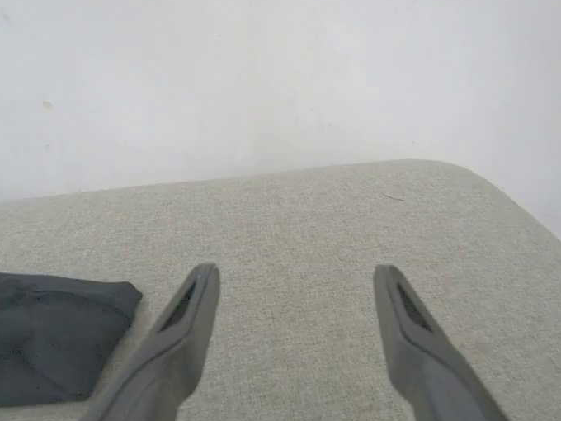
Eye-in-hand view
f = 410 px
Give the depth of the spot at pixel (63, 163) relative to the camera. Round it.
It's roughly 49 cm from the lens.
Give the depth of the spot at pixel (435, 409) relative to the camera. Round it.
It's roughly 7 cm from the lens.
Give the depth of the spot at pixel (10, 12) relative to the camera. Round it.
It's roughly 39 cm from the lens.
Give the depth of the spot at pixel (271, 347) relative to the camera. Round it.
It's roughly 22 cm from the lens.
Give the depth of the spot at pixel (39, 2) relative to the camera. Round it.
It's roughly 39 cm from the lens.
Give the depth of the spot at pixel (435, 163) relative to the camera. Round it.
It's roughly 43 cm from the lens.
